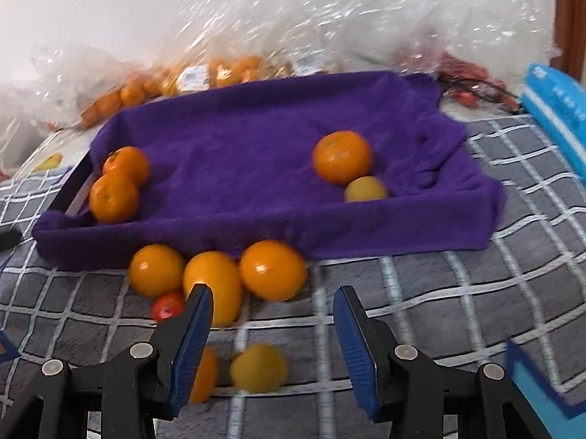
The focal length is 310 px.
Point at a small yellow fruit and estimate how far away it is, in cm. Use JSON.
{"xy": [365, 189], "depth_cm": 18.5}
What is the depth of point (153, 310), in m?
0.16
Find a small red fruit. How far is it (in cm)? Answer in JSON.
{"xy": [167, 306], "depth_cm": 15.4}
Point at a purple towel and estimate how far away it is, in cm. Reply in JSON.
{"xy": [256, 134], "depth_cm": 29.2}
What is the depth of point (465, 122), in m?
0.27
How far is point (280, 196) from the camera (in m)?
0.22
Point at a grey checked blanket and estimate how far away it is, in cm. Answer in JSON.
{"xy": [491, 299], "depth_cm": 13.8}
